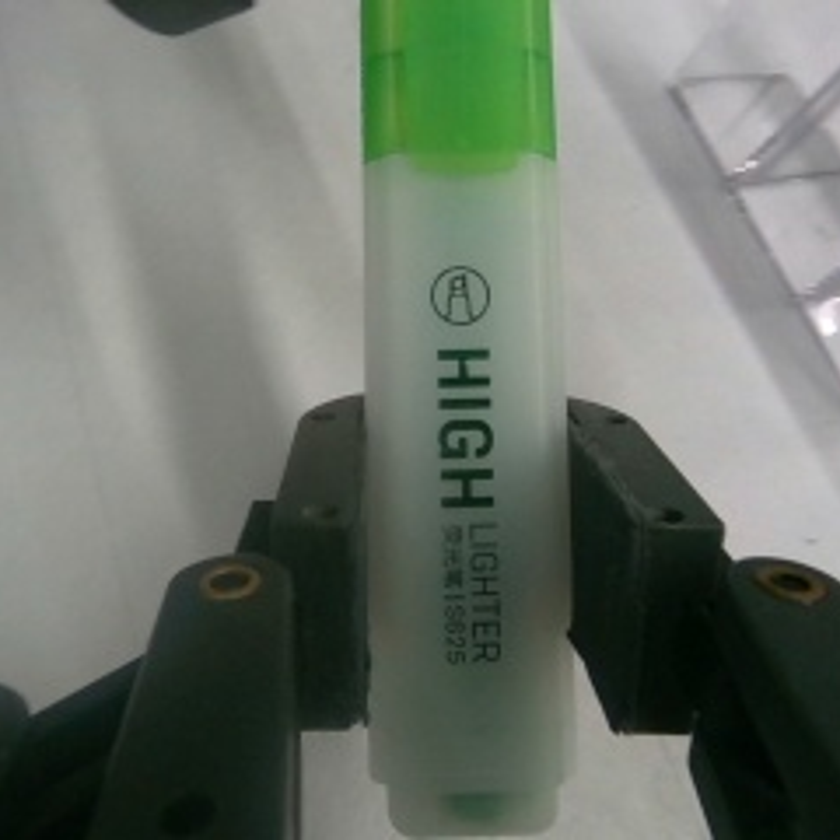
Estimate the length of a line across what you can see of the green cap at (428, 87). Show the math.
Actual span: about 2.0 cm
Edge pixels: (362, 87), (551, 87)
Span in pixels = 551 - 362 = 189 px
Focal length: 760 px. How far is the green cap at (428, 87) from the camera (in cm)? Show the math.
Depth = focal length * actual span / span in pixels = 760 * 2.0 / 189 = 8.0 cm
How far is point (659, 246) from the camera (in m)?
0.212
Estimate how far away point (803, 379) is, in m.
0.208
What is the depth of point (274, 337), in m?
0.166
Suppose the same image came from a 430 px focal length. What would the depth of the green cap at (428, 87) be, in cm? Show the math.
Depth = focal length * actual span / span in pixels = 430 * 2.0 / 189 = 4.6 cm
